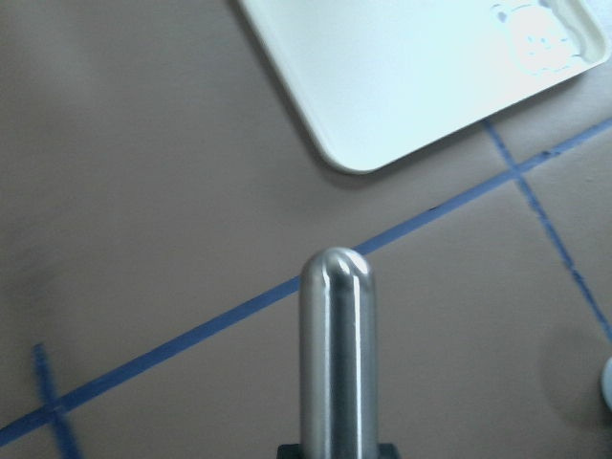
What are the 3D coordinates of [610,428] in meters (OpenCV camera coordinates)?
(0.247, 0.160, 0.359)

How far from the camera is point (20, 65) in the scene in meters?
0.30

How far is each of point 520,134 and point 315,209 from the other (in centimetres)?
22.1

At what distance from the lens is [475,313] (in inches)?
13.90

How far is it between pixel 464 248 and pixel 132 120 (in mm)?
274

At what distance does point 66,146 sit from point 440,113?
29.9cm

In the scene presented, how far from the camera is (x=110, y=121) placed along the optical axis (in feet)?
1.02

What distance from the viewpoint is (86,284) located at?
0.922 feet

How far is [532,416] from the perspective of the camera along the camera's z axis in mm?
343

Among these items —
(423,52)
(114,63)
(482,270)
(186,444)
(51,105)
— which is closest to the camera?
(186,444)

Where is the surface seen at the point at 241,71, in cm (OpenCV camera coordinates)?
(-5.1, -12.7, 35.2)

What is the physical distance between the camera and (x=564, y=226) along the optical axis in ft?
1.32

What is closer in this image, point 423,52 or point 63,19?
point 63,19

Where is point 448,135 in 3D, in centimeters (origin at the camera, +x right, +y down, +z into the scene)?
(12.4, -8.5, 39.0)

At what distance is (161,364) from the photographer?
280mm

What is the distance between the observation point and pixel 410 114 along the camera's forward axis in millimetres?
382

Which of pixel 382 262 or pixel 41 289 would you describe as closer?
pixel 41 289

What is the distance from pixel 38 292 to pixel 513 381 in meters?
0.34

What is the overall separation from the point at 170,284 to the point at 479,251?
0.24 meters

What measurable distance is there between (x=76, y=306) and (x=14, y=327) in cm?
3.5

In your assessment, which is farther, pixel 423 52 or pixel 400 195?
pixel 423 52

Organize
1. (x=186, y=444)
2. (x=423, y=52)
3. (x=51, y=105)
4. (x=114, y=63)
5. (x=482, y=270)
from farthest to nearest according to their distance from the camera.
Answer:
(x=423, y=52), (x=482, y=270), (x=114, y=63), (x=51, y=105), (x=186, y=444)

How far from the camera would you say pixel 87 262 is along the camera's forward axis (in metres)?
0.28
